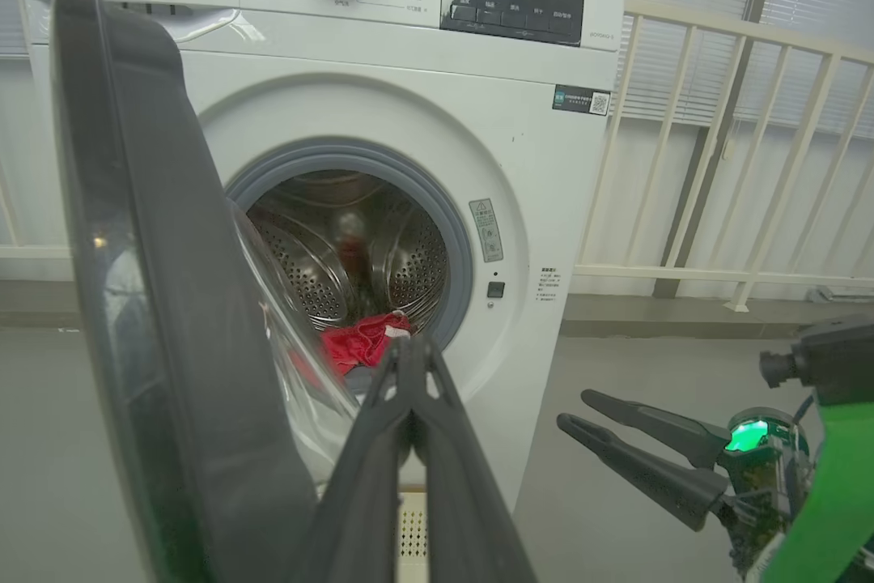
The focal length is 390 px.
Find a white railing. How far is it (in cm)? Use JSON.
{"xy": [750, 274], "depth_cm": 150.9}
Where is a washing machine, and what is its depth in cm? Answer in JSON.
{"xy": [405, 114], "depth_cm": 42.4}
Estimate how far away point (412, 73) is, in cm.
39.6
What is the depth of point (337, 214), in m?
0.820
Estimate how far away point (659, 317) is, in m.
1.542
